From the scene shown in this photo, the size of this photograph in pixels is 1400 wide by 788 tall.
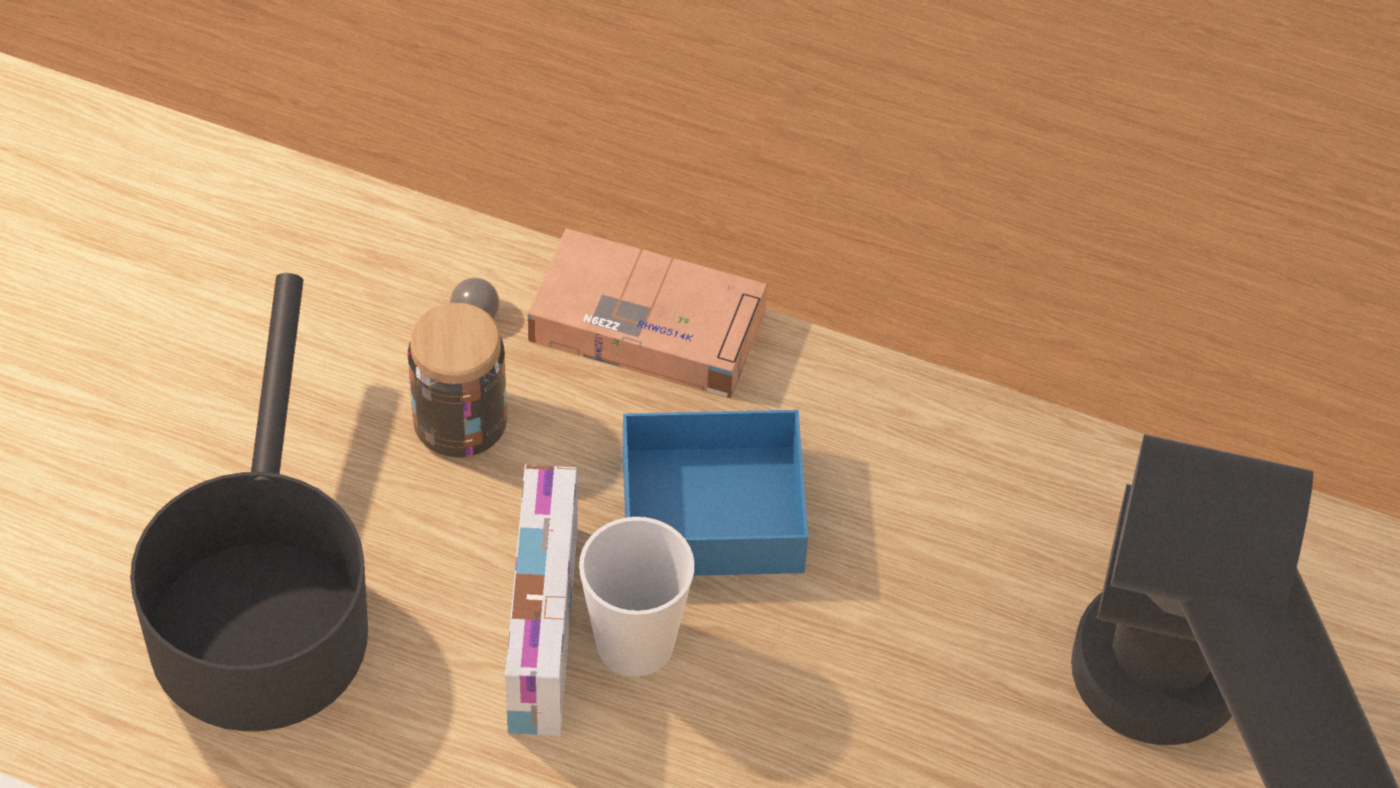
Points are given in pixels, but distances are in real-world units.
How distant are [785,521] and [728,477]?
59 millimetres

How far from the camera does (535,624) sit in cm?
238.0

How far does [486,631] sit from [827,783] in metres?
0.284

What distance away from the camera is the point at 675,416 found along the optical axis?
253.3 centimetres

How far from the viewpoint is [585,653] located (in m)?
2.466

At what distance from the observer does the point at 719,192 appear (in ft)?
11.793

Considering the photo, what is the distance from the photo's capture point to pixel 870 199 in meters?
3.595

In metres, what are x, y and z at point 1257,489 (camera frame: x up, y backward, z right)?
(-0.060, -2.053, 0.349)

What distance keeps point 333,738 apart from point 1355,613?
0.781m

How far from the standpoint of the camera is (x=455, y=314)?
2.502 m

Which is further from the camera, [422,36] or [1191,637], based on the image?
[422,36]

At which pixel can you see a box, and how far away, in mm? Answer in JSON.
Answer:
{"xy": [542, 601], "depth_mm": 2391}

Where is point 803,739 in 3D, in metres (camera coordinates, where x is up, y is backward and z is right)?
(-0.256, -2.429, 0.077)

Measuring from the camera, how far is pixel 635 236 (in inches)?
140.02

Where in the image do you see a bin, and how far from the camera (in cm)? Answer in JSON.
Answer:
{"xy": [721, 486], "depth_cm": 255.2}

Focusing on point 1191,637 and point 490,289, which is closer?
point 1191,637

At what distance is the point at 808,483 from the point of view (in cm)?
256.0

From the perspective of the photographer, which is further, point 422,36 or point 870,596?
point 422,36

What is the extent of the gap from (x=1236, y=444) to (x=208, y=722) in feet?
4.506
